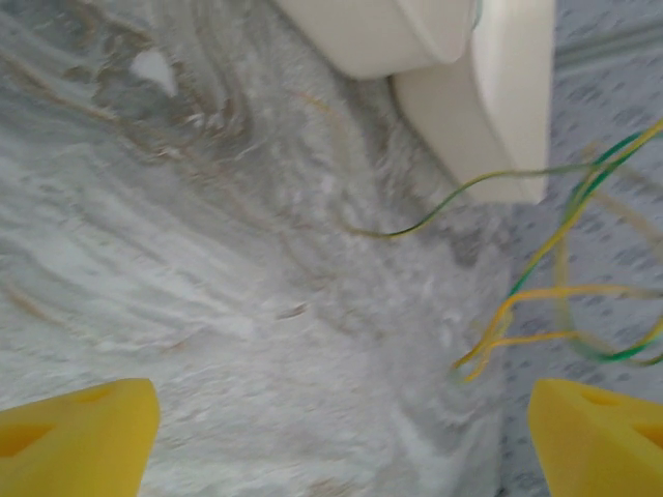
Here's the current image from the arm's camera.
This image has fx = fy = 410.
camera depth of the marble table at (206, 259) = 0.203 metres
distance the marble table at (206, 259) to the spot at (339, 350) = 0.126 metres
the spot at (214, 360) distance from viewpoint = 0.205 metres
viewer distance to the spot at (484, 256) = 0.536 metres
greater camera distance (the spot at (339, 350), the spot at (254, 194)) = The spot at (339, 350)
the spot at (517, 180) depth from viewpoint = 0.403 metres
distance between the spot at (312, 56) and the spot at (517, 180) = 0.245 metres
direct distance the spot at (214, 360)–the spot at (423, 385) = 0.245 metres
